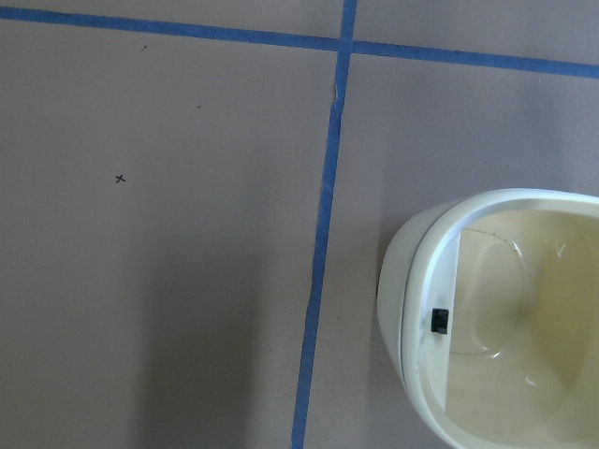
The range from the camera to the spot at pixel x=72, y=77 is 347 mm.
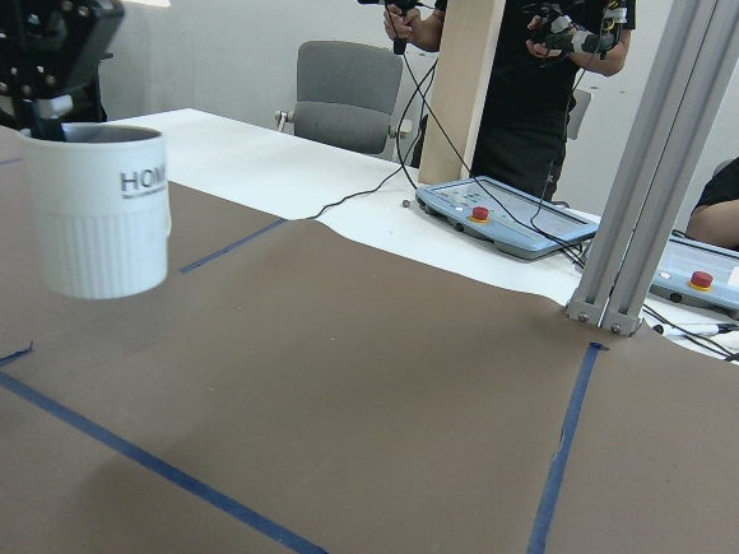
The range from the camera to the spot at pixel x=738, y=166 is 1443 mm.
